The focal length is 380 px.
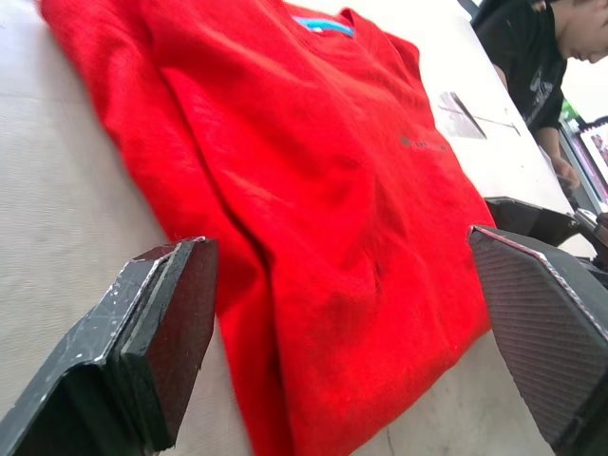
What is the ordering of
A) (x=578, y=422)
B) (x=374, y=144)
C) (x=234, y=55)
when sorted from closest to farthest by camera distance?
1. (x=578, y=422)
2. (x=234, y=55)
3. (x=374, y=144)

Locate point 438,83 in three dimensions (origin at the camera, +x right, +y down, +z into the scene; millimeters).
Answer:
(137, -149, 386)

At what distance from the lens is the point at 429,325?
0.159 m

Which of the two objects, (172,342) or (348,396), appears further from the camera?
(348,396)

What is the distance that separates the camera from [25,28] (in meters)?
0.128

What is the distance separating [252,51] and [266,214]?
77mm

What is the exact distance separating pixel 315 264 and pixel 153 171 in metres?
0.062

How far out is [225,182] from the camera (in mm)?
131

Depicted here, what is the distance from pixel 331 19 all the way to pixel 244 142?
16.0 cm

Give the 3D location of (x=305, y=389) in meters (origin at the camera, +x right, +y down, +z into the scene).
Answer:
(0.000, 0.048, 0.110)

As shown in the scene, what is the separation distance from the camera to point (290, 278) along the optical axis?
12.0cm

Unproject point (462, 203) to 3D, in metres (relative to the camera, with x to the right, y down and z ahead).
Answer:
(0.097, -0.014, 0.231)

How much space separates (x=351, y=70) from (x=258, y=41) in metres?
0.083

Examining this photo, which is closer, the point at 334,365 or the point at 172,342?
the point at 172,342

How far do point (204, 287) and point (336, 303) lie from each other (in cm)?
5.3

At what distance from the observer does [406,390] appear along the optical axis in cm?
13.5

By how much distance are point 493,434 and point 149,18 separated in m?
0.239

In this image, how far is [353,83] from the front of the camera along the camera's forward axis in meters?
0.222

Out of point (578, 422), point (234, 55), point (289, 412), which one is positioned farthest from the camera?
point (234, 55)

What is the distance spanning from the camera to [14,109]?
0.115 metres

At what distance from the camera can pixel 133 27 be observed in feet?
0.468

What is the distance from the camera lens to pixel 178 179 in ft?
0.409
